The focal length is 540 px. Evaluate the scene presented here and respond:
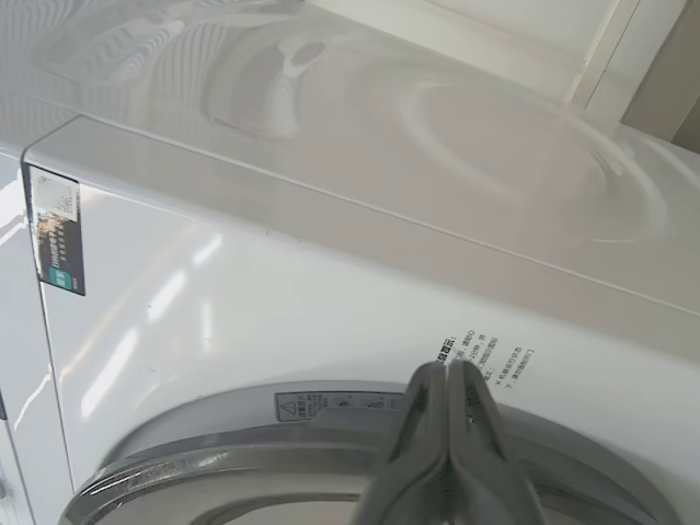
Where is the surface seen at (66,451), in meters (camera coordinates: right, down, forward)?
(-0.172, 0.115, 0.345)

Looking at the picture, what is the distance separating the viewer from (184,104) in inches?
12.22

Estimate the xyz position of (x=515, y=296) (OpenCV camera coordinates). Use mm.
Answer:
(75, 16, 238)

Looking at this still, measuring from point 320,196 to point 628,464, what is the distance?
211mm

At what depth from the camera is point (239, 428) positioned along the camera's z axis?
0.276 metres

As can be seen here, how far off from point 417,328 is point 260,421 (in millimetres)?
99

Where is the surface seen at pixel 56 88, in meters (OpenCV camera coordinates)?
(-0.145, -0.086, 0.291)

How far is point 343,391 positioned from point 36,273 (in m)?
0.150

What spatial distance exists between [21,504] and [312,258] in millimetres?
332

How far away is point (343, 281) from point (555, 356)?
10.1cm

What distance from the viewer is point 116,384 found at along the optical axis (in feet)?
0.967

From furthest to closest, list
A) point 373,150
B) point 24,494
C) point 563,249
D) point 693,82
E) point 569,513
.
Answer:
1. point 693,82
2. point 24,494
3. point 373,150
4. point 563,249
5. point 569,513

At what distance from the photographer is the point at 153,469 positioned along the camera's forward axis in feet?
0.878

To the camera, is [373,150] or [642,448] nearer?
[642,448]

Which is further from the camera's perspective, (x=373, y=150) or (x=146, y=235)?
(x=373, y=150)

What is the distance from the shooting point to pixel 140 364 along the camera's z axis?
0.282m

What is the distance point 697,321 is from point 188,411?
0.886ft

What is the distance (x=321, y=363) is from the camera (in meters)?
0.256

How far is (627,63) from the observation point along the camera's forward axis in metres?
0.918

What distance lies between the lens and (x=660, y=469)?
262 mm

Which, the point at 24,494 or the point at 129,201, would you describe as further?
the point at 24,494

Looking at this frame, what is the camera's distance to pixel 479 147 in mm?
365

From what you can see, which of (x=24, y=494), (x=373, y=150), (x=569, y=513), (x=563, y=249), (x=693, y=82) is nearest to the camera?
(x=569, y=513)
